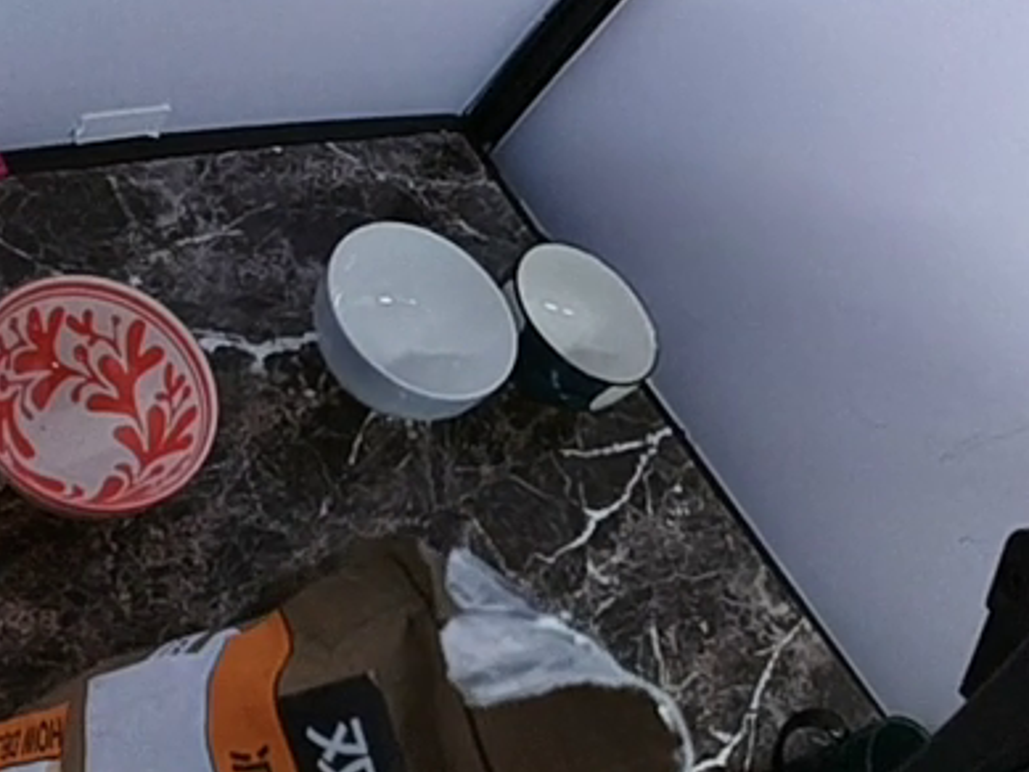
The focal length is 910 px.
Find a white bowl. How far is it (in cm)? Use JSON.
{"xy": [413, 318], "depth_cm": 51.6}
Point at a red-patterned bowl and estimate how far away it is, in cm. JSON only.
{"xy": [88, 382], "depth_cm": 36.6}
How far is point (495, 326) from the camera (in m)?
0.521
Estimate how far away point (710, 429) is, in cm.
75.1
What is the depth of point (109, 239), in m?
0.436
